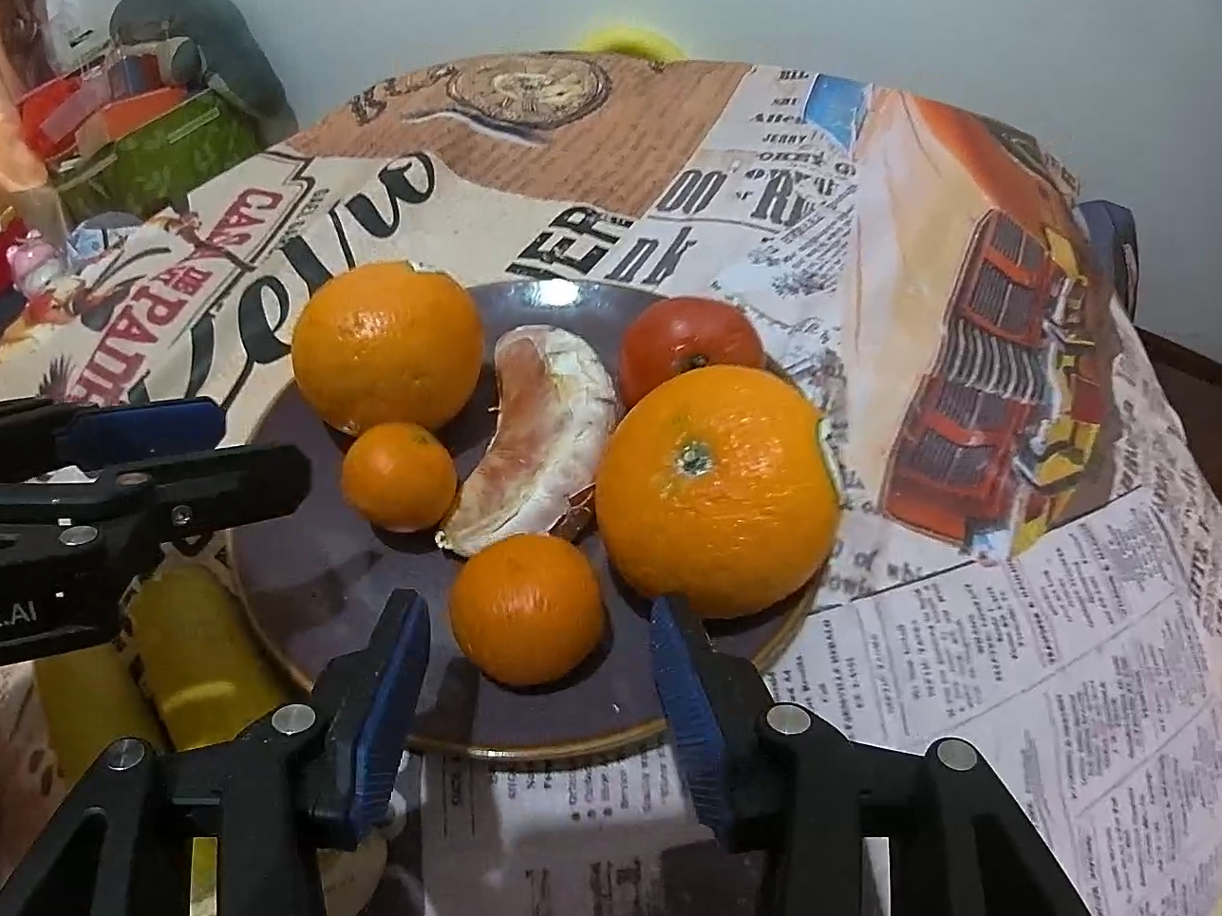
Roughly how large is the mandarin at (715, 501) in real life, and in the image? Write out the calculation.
Real size ≈ 6.0 cm
Opposite edges: (688, 372), (739, 616)
Size in the image = sqrt((739 - 688)^2 + (616 - 372)^2) = 249 px
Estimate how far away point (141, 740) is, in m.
0.065
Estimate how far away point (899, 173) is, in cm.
27.8
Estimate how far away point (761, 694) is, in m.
0.086
